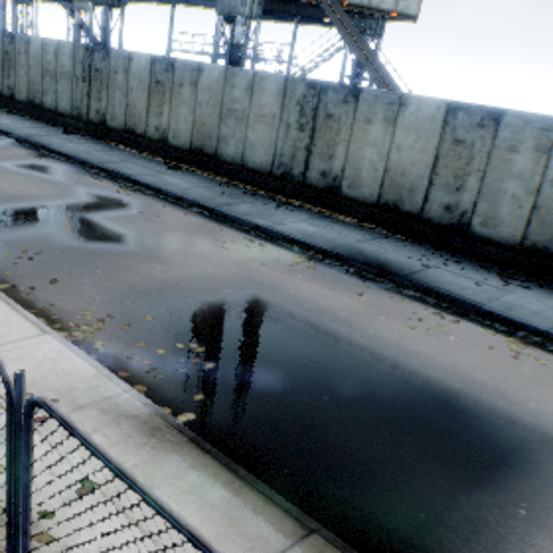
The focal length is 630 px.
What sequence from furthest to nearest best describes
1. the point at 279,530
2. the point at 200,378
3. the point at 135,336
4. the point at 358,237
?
the point at 358,237 → the point at 135,336 → the point at 200,378 → the point at 279,530

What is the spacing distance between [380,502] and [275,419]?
1704mm

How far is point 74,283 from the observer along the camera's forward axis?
11127 millimetres

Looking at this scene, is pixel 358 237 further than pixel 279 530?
Yes

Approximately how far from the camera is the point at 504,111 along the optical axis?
15077 mm

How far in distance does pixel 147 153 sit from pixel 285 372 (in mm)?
15408

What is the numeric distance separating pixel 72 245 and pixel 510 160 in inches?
389

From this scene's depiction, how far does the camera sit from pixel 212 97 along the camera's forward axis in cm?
2045

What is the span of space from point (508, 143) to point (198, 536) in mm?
14096

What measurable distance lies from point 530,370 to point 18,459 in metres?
9.14

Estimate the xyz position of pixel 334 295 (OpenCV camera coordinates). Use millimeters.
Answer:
(1056, 382, 12768)

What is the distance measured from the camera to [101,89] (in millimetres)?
24011

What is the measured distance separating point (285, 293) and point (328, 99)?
7.52 metres

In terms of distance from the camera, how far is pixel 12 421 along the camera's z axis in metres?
3.80

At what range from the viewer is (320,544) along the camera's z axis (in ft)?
19.5

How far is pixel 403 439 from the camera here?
27.2ft

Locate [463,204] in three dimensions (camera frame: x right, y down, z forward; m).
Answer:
(4.28, -1.69, 15.98)

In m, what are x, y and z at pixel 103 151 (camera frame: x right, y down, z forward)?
(-6.33, -4.54, 22.33)

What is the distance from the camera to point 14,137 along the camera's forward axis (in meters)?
23.1

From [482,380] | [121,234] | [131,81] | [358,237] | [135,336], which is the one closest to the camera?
[135,336]

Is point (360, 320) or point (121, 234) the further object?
point (121, 234)

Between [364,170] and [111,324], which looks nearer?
[111,324]

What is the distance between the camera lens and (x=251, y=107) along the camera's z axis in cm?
1951
